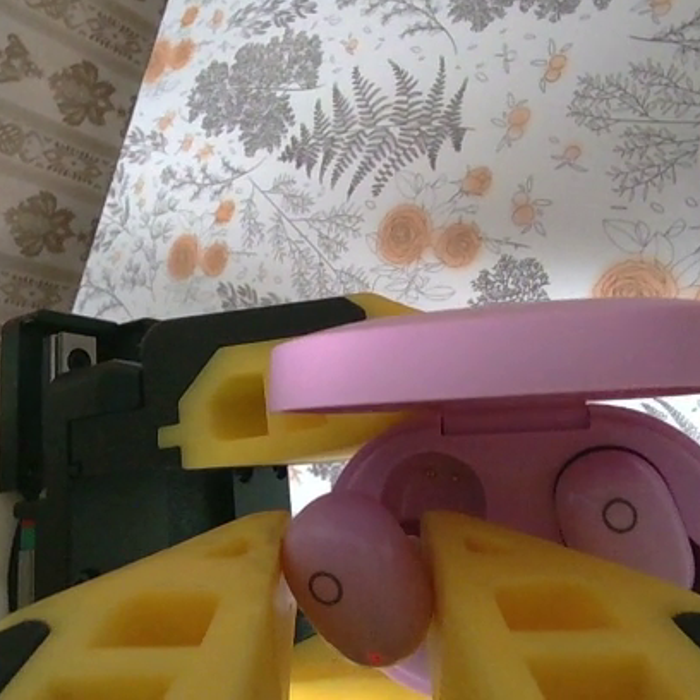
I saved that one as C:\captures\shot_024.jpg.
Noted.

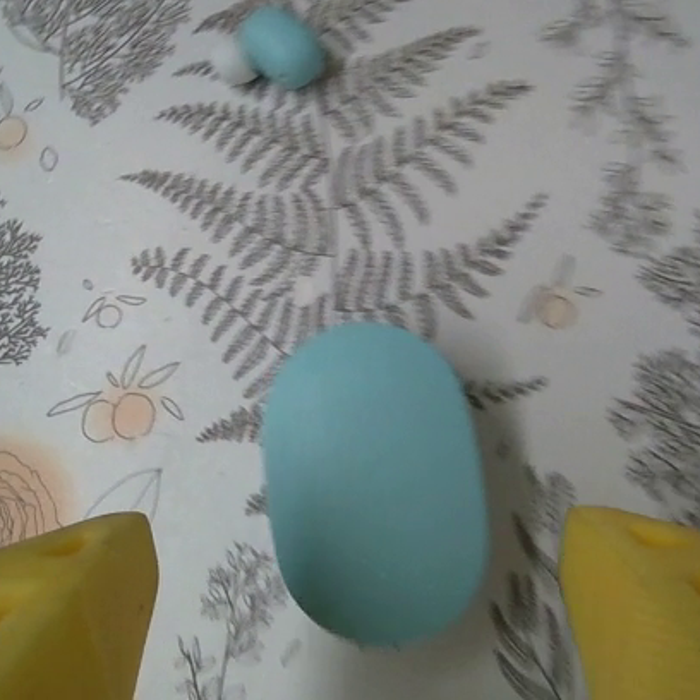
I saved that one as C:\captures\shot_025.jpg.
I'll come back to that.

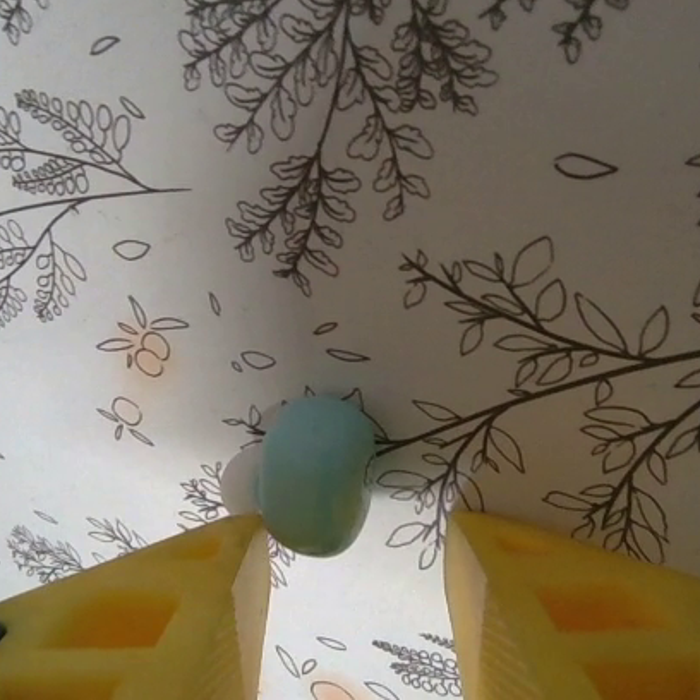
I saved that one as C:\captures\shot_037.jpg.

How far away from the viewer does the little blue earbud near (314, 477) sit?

~0.085 m

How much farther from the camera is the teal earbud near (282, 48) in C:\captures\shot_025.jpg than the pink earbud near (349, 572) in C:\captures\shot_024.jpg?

0.082 m

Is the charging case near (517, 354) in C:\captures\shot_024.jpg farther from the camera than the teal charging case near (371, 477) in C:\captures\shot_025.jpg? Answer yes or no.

no

